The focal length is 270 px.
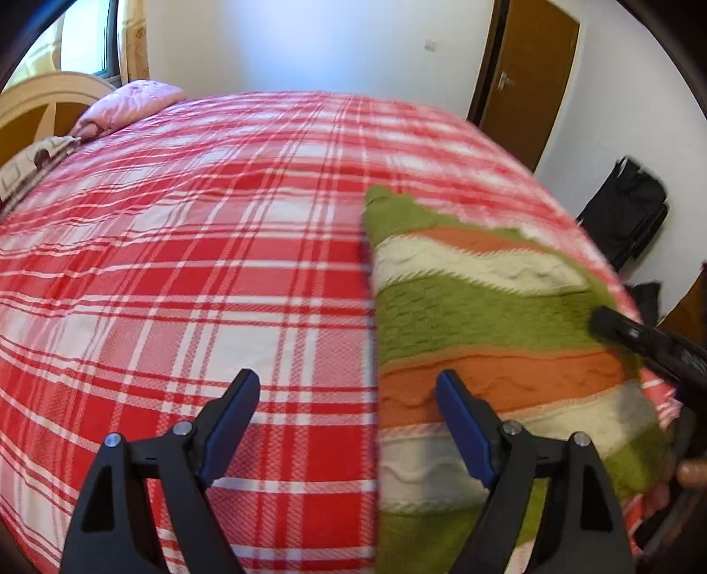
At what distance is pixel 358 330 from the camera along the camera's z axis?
182 millimetres

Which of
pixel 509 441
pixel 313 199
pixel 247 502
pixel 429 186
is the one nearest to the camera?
pixel 509 441

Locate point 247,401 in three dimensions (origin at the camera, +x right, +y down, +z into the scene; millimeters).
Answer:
(-41, 42, 102)

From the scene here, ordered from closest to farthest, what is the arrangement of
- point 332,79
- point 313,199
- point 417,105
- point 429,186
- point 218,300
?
point 218,300, point 313,199, point 429,186, point 417,105, point 332,79

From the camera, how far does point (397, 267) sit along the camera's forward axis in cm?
17.2

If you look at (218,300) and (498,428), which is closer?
(498,428)

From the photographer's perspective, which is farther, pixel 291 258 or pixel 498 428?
pixel 291 258

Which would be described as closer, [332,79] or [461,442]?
[461,442]

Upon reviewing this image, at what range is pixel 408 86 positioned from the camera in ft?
4.89

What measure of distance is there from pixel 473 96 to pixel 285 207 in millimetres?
2223

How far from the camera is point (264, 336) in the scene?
0.17 metres

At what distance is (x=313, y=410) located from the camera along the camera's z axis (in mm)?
145

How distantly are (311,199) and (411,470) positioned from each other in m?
0.27

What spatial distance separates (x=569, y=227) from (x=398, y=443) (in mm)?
440

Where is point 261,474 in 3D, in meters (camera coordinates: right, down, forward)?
(-0.045, 0.093, 0.118)

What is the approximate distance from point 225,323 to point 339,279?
92 mm

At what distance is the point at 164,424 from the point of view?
124mm

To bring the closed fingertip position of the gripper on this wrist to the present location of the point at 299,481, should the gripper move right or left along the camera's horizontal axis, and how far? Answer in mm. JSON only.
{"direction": "left", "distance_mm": 24}

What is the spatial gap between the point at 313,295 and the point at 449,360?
0.358 feet

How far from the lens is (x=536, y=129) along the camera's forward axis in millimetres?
1339

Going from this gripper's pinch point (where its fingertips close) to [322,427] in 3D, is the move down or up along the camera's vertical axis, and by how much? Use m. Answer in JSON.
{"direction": "down", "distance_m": 0.036}

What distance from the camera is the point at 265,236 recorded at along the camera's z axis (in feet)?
0.78

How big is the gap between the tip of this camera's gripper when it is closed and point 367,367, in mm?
38

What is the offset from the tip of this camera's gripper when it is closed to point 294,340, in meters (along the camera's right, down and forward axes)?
(-0.033, -0.009, 0.044)

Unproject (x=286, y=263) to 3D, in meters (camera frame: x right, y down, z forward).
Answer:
(-0.049, -0.031, 0.218)

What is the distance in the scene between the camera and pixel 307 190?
29.5 centimetres

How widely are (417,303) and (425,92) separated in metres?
2.16
